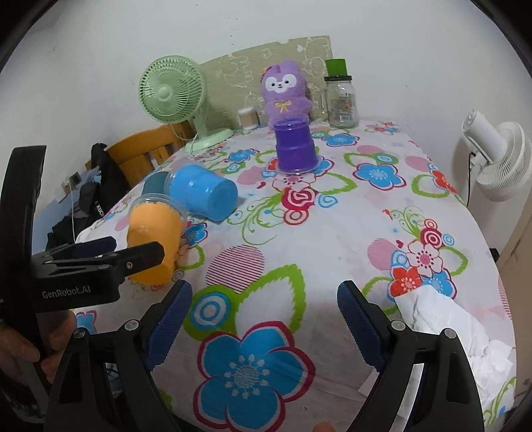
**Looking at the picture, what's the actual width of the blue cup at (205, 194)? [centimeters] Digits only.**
5.8

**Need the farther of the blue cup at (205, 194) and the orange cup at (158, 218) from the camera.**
blue cup

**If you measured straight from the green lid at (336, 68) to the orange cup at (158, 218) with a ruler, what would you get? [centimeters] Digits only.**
49.4

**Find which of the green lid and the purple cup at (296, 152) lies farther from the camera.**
green lid

